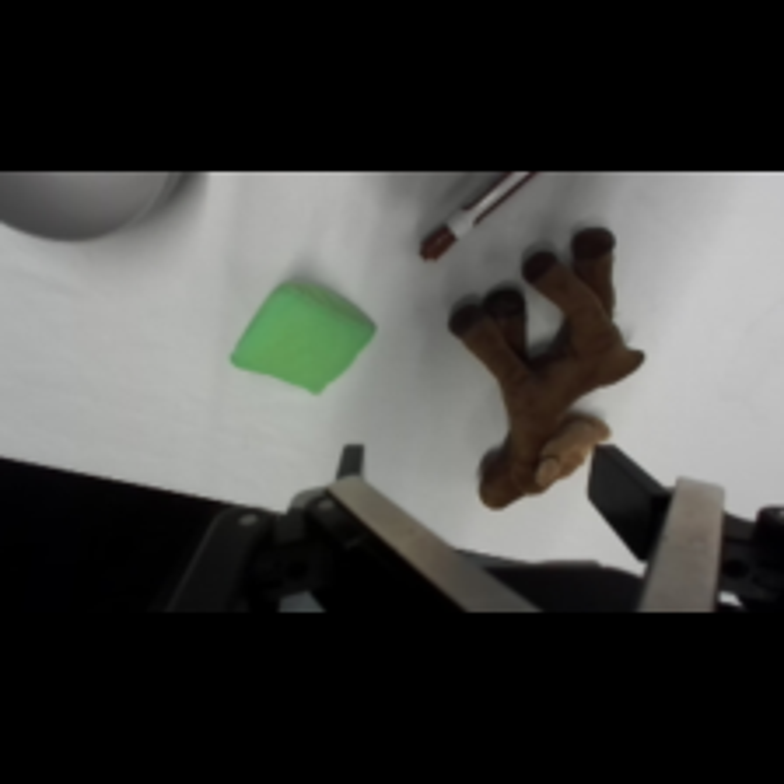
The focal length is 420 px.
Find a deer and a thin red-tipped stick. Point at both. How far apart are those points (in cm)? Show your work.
Deer: at (547, 376), depth ≈ 33.8 cm
Thin red-tipped stick: at (474, 215), depth ≈ 31.8 cm
Offset in the image plane ≈ 13.5 cm
Depth offset = 33.8 - 31.8 = 2.0 cm
Total distance = sqrt(offset in the image plane^2 + depth offset^2) = sqrt(13.5^2 + 2.0^2) = 13.6 cm
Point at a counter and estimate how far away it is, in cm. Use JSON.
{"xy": [141, 351], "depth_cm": 38.0}
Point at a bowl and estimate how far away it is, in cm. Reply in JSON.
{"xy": [89, 201], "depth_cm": 32.0}
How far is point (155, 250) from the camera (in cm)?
34.6
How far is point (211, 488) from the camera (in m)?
0.436
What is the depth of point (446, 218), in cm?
33.3
